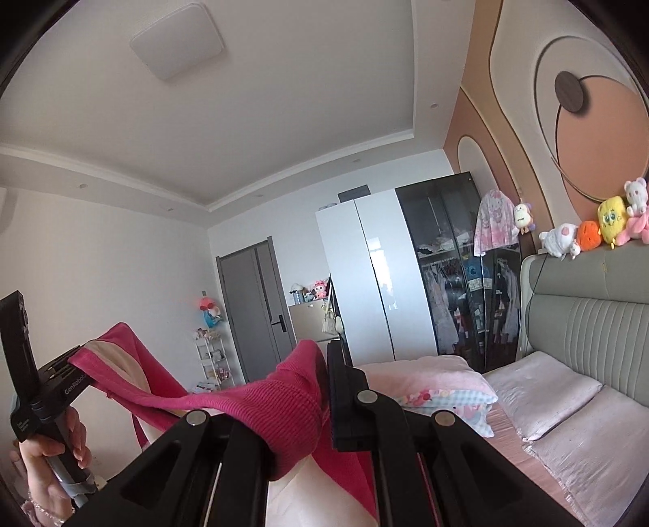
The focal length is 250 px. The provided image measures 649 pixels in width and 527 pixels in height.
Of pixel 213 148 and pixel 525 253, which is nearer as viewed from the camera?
pixel 525 253

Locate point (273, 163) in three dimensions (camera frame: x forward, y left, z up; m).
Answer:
(2.342, 0.517, 1.188)

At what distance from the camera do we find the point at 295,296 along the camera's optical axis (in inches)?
98.33

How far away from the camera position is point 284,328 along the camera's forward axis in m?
2.770

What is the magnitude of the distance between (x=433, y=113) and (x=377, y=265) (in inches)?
58.67

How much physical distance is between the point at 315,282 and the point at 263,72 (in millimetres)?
1917

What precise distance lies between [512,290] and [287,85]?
95.66 inches

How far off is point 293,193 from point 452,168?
73.08 inches

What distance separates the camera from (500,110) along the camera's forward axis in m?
0.992

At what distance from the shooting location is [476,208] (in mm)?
1875

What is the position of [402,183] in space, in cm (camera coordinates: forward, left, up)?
(248.5, -85.5, 104.1)

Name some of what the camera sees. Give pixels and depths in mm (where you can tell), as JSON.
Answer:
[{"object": "folded pink quilt", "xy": [426, 385], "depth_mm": 814}, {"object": "door", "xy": [252, 312], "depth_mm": 2914}, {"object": "grey headboard", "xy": [588, 337]}, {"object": "pink sheet", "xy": [523, 458]}, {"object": "garment", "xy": [260, 401]}, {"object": "wardrobe", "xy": [406, 276], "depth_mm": 1988}]

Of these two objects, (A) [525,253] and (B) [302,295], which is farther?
(B) [302,295]

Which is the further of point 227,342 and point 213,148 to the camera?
point 227,342

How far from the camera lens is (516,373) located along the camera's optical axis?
91.6 cm

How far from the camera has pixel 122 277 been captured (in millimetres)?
1779

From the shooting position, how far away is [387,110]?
177.5 cm

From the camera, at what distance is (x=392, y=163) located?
2.520 meters
